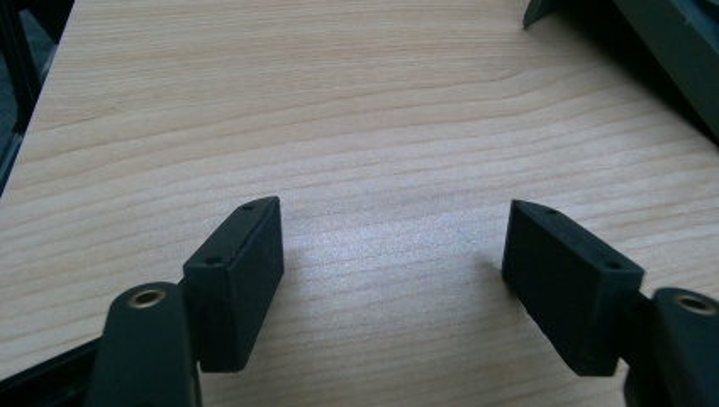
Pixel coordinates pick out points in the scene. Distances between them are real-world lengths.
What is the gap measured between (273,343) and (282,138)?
7.0cm

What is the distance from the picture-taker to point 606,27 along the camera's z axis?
0.167 metres

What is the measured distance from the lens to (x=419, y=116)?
14.0 cm

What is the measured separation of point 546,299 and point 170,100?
14.3 cm

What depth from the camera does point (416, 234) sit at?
0.117 meters

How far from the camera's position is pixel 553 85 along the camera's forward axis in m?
0.148

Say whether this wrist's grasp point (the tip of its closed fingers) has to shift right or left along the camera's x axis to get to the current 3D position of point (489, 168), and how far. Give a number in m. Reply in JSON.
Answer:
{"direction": "right", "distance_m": 0.035}

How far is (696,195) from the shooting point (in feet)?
0.404

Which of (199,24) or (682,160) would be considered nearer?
(682,160)

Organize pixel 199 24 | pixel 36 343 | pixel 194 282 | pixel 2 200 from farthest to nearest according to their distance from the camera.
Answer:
pixel 199 24, pixel 2 200, pixel 36 343, pixel 194 282

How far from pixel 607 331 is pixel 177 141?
0.448ft

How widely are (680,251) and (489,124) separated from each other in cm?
7.2

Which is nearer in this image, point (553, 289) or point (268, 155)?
point (553, 289)

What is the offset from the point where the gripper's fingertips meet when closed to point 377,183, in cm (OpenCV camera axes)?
(-0.4, -1.4, 1.2)

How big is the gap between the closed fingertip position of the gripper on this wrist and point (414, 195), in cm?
1.7

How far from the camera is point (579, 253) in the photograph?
0.222ft

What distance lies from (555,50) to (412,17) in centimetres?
6.4

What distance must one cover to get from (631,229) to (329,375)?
0.104m

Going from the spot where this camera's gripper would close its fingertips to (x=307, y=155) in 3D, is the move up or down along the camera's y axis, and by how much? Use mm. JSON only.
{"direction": "up", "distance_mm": 25}

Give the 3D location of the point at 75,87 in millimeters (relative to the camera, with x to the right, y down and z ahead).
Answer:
(-113, -46, 145)

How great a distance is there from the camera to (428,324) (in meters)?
0.104

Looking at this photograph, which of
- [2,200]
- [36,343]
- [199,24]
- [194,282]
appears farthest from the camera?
[199,24]

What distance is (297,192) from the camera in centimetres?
12.3

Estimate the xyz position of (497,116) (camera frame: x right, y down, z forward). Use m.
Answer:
(0.053, -0.033, 0.140)

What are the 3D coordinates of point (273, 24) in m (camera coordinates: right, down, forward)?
(-0.038, -0.080, 0.164)

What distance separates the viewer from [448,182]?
0.126 meters

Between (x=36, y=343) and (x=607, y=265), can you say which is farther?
(x=36, y=343)
